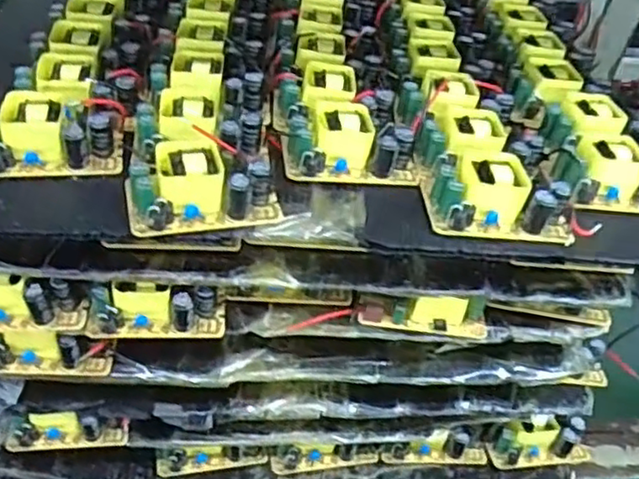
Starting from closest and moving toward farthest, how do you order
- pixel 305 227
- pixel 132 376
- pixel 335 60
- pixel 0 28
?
pixel 305 227
pixel 132 376
pixel 335 60
pixel 0 28

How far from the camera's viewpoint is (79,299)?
0.991 feet

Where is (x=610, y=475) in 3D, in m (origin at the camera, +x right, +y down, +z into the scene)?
(0.197, 0.160, 0.461)

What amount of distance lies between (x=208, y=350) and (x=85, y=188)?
0.339 ft

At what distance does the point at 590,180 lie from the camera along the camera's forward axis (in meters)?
0.31

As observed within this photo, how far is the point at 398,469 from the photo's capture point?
0.39 meters

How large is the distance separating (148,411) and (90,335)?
64 mm

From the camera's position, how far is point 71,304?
11.88 inches

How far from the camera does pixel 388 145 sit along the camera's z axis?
0.994 ft

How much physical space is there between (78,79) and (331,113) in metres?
0.12

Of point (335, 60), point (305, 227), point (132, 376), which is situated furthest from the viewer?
point (335, 60)

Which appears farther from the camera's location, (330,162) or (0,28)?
(0,28)

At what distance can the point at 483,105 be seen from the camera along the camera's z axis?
13.59 inches

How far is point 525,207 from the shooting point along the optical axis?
292 mm

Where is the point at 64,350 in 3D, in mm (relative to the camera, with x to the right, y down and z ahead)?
(-121, 52, 305)

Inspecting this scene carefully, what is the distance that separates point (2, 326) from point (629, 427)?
430 mm

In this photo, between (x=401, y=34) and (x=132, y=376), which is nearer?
(x=132, y=376)

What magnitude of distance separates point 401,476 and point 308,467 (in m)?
0.06

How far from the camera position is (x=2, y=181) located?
0.28 m

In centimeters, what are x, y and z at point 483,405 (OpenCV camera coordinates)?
(9.0, 9.1, 36.7)

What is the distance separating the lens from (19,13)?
0.41 metres

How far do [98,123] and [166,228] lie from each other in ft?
0.20

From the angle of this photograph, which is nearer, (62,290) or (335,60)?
(62,290)
